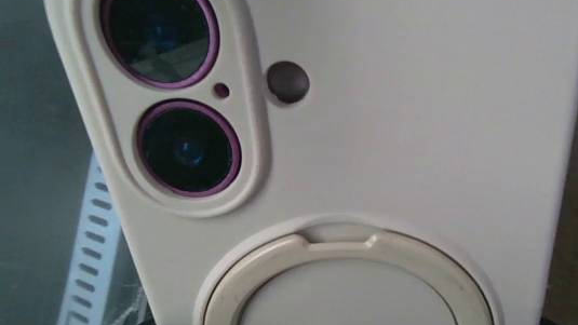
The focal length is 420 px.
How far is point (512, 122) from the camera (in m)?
0.062
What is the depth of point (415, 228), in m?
0.069
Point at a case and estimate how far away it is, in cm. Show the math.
Pixel: (358, 147)
Opposite edges: (110, 191), (562, 191)
Span in the image = 562 − 110 = 452 px
Physical span ≈ 7.3 cm
Distance = focal length × physical span / span in the image = 420 × 7.3 / 452 = 6.8 cm
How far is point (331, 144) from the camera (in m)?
0.064
